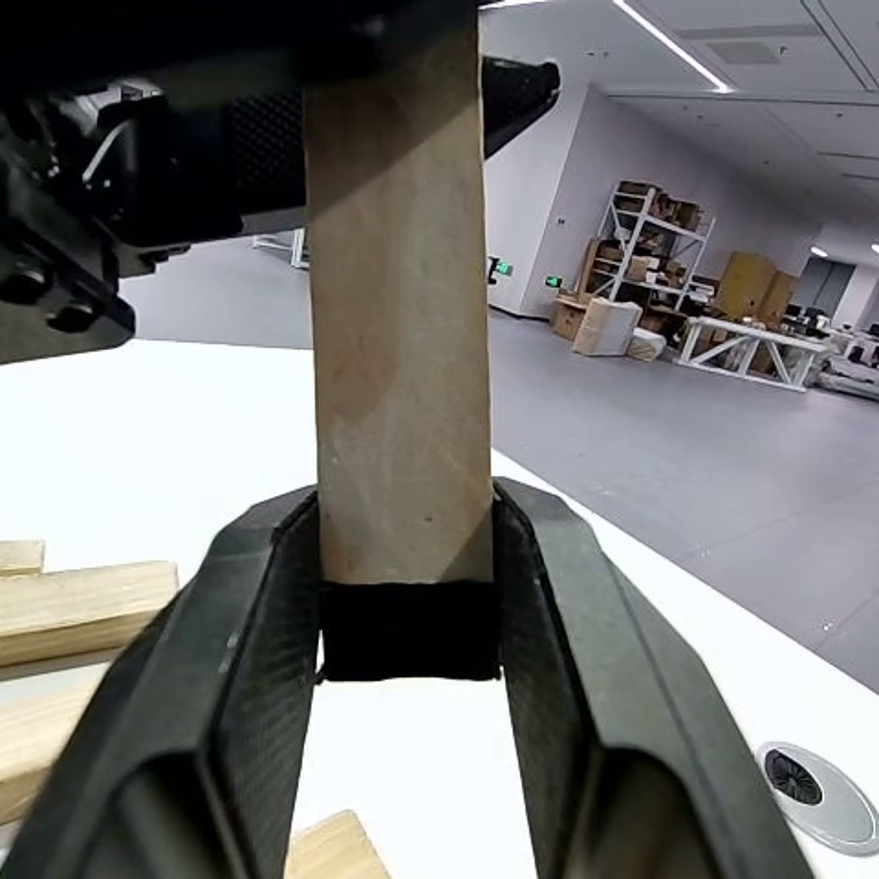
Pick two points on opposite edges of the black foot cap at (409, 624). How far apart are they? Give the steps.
Physical size ≈ 1.5 cm
Edge pixels: (409, 585), (410, 679)
Size in the image = √((410 − 409)² + (679 − 585)²) = 94 px
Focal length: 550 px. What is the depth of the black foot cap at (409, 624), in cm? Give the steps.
Distance = focal length × physical size / size in the image = 550 × 1.5 / 94 = 8.8 cm
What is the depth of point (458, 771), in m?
0.244
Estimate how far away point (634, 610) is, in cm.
6.3
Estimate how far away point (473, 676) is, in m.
0.091
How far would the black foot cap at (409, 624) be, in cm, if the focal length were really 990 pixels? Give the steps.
Distance = focal length × physical size / size in the image = 990 × 1.5 / 94 = 15.8 cm
